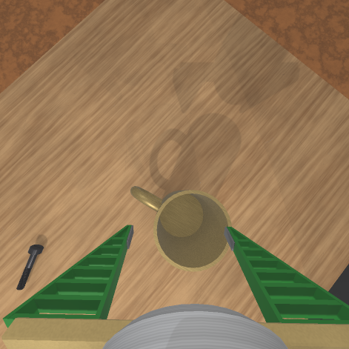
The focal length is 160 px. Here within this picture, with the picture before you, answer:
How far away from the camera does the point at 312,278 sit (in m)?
0.23

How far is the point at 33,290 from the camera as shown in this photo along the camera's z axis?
0.20 m

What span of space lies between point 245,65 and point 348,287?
0.62 meters

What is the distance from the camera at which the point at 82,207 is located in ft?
0.72

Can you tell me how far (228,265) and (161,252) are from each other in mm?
139

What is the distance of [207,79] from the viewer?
251 millimetres

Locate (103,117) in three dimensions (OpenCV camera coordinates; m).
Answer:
(-0.108, -0.084, 0.233)

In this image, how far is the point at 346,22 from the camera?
4.083 feet

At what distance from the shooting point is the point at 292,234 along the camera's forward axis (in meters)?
0.24

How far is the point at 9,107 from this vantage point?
224 mm

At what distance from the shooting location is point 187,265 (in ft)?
0.45

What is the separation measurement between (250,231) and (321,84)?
253 mm

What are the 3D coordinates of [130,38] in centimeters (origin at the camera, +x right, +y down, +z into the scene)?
(-7.2, -21.6, 24.9)

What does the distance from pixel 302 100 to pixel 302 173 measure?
0.11 metres

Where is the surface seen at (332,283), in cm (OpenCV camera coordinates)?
(21.3, 14.8, 23.4)

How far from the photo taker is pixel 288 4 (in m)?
1.23
